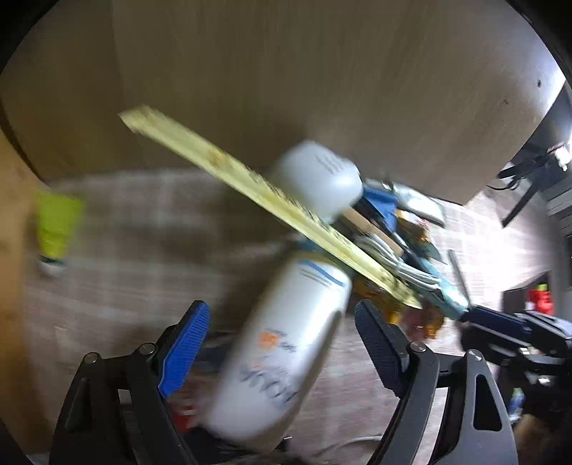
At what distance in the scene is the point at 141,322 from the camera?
156 millimetres

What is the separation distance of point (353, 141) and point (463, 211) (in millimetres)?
241

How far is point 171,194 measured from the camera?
19.2 centimetres

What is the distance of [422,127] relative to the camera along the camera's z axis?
0.14 metres

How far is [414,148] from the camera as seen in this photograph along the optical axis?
169 mm

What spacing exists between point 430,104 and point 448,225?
0.19m

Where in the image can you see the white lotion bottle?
(282,343)

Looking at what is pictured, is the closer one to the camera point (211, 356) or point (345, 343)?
point (211, 356)

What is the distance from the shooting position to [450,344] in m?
0.20

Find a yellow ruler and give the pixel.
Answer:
(272, 200)

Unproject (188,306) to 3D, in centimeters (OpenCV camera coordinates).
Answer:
(-8.0, 5.5, 16.7)

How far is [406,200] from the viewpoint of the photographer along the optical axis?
0.692 feet

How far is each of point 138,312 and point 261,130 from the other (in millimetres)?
192

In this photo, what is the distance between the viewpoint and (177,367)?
0.241 ft

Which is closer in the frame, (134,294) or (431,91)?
(431,91)

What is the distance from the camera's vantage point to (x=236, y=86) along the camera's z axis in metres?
0.12

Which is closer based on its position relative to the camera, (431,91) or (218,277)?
(431,91)

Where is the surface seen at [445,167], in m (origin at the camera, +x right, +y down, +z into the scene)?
(0.181, -0.082, 0.187)

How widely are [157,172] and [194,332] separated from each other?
17.5 cm
